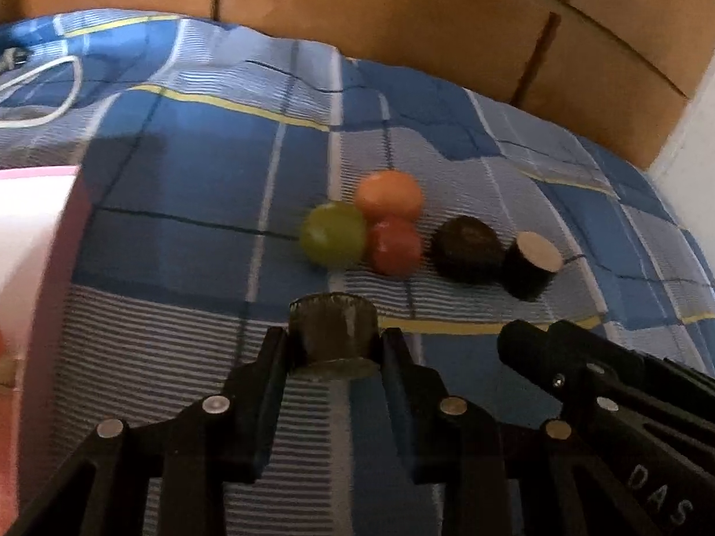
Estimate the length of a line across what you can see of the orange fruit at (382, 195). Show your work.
Actual size: about 3.8 cm
Edge pixels: (354, 196), (423, 195)
Size in the image = sqrt((423 - 354)^2 + (196 - 195)^2) = 69 px
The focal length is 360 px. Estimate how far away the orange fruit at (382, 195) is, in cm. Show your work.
Distance from the camera = focal length * actual size / size in the image = 360 * 3.8 / 69 = 19.8 cm
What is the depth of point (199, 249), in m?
0.164
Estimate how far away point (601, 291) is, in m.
0.180
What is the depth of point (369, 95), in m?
0.267
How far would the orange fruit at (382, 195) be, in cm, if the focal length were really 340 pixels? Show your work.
Distance from the camera = focal length * actual size / size in the image = 340 * 3.8 / 69 = 18.7 cm
